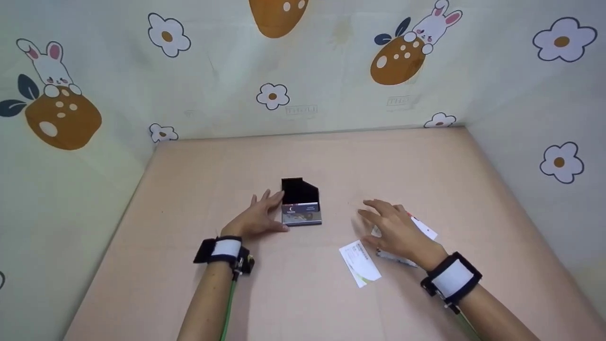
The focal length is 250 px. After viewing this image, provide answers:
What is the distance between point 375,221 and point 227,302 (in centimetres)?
30.8

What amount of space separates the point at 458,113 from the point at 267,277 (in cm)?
71.3

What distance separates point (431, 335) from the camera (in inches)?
17.56

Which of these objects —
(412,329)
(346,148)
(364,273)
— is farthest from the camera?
(346,148)

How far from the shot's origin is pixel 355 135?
79.5 centimetres

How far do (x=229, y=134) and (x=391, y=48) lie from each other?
0.522 metres

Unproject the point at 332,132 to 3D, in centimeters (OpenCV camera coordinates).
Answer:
(8.5, -11.8, 80.9)

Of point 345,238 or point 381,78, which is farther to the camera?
point 381,78

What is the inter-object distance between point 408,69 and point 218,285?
25.16 inches

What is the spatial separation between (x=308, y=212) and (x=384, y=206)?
186 millimetres

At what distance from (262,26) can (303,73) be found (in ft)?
0.491

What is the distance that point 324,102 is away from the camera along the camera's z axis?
701 mm

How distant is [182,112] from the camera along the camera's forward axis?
0.712 metres

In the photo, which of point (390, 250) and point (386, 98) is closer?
point (390, 250)

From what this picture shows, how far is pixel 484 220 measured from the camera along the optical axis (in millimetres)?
586

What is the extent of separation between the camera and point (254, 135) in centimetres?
80.4

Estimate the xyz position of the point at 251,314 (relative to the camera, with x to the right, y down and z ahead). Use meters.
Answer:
(-0.107, 0.281, 0.480)

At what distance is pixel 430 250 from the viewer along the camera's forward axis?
433 millimetres

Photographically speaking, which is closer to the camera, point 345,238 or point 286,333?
point 286,333

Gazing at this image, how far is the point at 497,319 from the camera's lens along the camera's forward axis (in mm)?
362

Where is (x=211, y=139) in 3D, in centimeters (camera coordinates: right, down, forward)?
(-30.8, -9.5, 79.5)

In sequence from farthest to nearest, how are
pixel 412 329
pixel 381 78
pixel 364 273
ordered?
pixel 381 78, pixel 364 273, pixel 412 329

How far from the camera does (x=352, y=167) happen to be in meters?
0.693
